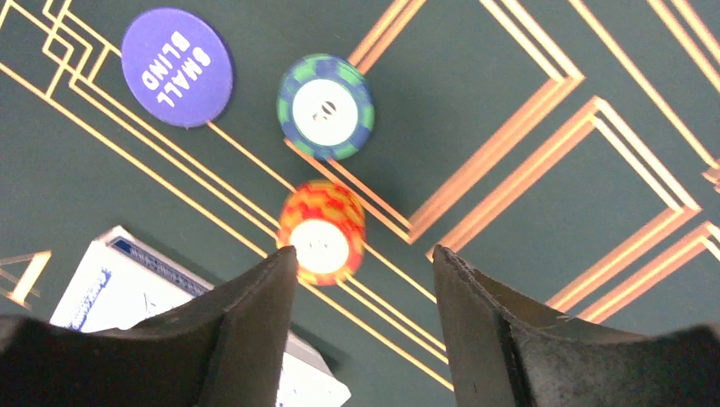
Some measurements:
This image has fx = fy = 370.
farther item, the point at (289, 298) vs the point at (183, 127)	the point at (183, 127)
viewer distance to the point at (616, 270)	19.1 cm
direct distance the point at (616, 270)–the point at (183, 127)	22.8 cm
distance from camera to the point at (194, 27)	15.0 cm
